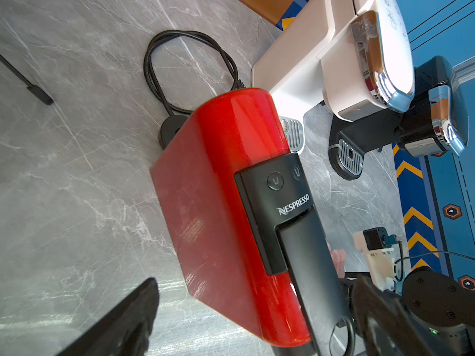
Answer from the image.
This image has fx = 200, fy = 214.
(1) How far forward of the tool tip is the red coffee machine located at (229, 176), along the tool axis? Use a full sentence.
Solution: The fingertips would draw even with the red coffee machine after a forward move of 2.7 inches.
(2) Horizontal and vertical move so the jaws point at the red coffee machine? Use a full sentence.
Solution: Centering the claw on the red coffee machine means moving it 0.8 inches left and 0.8 inches up.
